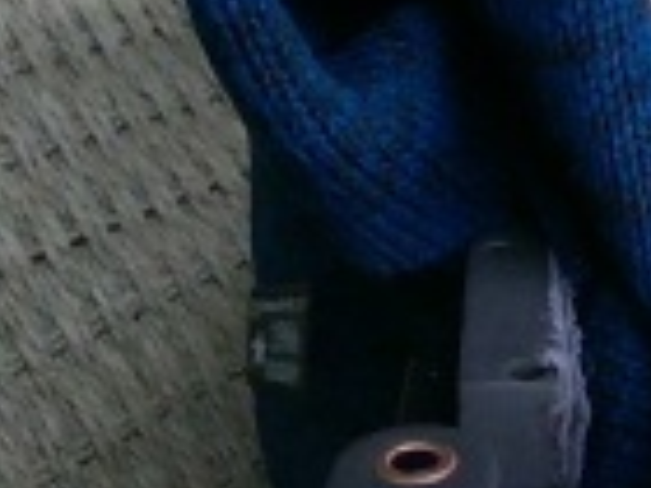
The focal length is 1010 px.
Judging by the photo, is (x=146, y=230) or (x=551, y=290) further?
(x=146, y=230)

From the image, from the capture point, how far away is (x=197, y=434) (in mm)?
270

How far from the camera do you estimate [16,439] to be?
0.26 metres

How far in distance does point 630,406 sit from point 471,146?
32mm

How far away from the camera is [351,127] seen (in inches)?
3.87

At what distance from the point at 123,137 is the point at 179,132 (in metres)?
0.01

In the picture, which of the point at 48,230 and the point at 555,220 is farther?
the point at 48,230

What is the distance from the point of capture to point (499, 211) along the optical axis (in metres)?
0.11

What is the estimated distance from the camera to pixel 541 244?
10.1cm

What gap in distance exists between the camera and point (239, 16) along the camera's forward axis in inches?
3.71

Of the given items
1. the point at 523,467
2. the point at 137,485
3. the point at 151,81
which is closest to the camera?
the point at 523,467

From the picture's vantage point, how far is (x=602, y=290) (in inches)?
3.79

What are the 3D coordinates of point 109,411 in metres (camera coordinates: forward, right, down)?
(0.266, -0.051, 0.041)

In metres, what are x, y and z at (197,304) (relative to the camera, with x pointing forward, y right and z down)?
(0.282, -0.032, 0.016)

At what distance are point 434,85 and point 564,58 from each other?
1.8 cm

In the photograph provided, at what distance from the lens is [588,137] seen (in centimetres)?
9.0

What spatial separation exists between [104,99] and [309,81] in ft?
0.68

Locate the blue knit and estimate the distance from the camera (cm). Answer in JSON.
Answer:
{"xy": [481, 34], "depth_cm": 10.0}
